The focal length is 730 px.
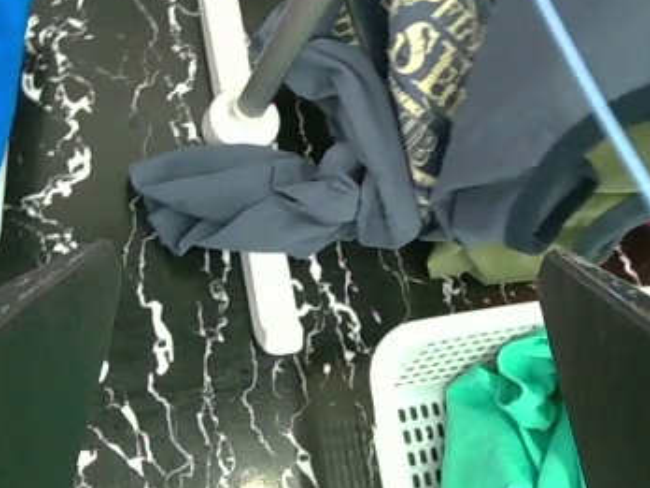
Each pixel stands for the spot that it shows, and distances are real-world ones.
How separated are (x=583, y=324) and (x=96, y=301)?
0.09 metres

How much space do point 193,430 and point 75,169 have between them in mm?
212

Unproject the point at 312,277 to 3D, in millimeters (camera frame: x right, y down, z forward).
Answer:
(-9, 26, 584)

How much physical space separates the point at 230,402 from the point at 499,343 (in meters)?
0.20

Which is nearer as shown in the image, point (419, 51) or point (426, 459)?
point (419, 51)

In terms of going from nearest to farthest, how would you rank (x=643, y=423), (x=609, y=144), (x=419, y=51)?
(x=643, y=423), (x=609, y=144), (x=419, y=51)

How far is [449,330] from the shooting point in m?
0.49

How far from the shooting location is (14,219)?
1.732ft

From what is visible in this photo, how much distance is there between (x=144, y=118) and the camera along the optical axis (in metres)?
0.58

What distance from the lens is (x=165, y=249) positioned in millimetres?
555

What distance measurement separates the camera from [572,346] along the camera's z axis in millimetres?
134

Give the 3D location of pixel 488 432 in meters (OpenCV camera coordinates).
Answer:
(0.117, 0.133, 0.530)

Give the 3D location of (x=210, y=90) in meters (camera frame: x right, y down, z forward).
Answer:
(-0.097, -0.130, 0.609)

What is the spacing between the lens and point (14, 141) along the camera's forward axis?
1.787 feet

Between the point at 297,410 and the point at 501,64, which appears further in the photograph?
the point at 297,410

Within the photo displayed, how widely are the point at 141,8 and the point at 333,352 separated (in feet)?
1.09

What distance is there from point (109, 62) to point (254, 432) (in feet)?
1.03

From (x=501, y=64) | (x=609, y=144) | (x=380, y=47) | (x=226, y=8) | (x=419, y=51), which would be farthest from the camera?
(x=226, y=8)

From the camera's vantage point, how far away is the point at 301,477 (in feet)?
1.75

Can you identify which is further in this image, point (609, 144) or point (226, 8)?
point (226, 8)

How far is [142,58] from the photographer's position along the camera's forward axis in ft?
1.96

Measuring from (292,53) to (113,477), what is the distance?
30.4 cm

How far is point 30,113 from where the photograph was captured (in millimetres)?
555
